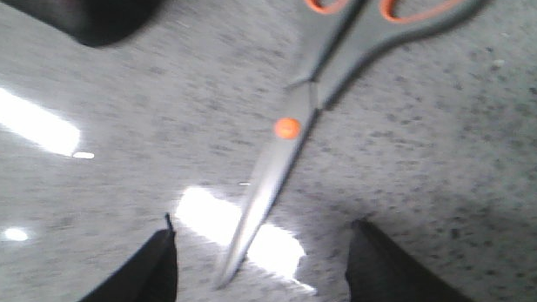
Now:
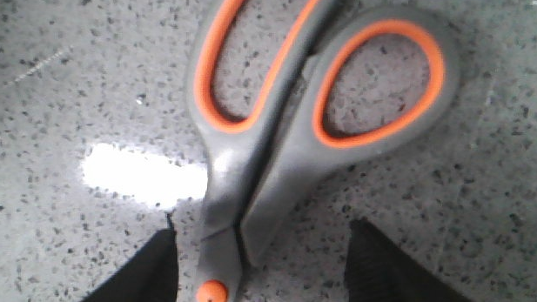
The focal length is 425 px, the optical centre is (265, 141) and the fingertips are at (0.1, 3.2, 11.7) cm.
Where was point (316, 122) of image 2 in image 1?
[383, 6]
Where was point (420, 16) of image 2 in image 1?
out of view
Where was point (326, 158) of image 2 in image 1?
[387, 30]
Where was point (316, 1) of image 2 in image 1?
out of view
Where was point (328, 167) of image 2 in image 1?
[388, 36]
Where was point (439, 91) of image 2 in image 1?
out of view
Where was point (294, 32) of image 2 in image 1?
out of view
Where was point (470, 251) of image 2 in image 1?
[493, 114]
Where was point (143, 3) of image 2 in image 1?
out of view
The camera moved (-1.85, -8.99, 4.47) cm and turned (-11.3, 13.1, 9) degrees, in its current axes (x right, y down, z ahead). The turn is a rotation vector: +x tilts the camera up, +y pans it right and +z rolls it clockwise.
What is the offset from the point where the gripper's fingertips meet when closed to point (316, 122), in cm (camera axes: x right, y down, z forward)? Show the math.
In image 1: (383, 6)
Lens distortion: small
With the camera's turn undone = (383, 6) rotated by (11.3, -13.1, -9) degrees = (259, -98)
Parallax in y = -98 - 122 = -220 px
Pixels from centre = -98 - 141 = -239 px
Depth = (focal length * move down - pixels from centre * move ahead) / parallax = (425 * (-8.99) - (-239) * 4.47) / (-220) = (-3820.75 - (-1068.33)) / (-220) = -2752.42 / (-220) = 12.5 cm
Right of the camera = (x - centre x) * depth / focal length = (316 - 265) * 12.5 / 425 = 1.5 cm
Down from the camera = (y - centre y) * depth / focal length = (122 - 141) * 12.5 / 425 = -0.6 cm
Offset = (right, down, depth) - fingertips = (1.5, -0.6, 12.5) - (0.1, 3.2, 11.7) = (1.4, -3.8, 0.8) cm
Would closing now pinch that exact spot? no
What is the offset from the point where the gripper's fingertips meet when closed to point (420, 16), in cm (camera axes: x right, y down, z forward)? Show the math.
In image 1: out of view, so can't triangulate
Depth: about 11.9 cm
Right of the camera = (x - centre x) * depth / focal length = (420 - 265) * 11.9 / 425 = 4.3 cm
Down from the camera = (y - centre y) * depth / focal length = (16 - 141) * 11.9 / 425 = -3.5 cm
Offset = (right, down, depth) - fingertips = (4.3, -3.5, 11.9) - (0.1, 3.2, 11.7) = (4.2, -6.7, 0.2) cm
Would closing now pinch that exact spot? no
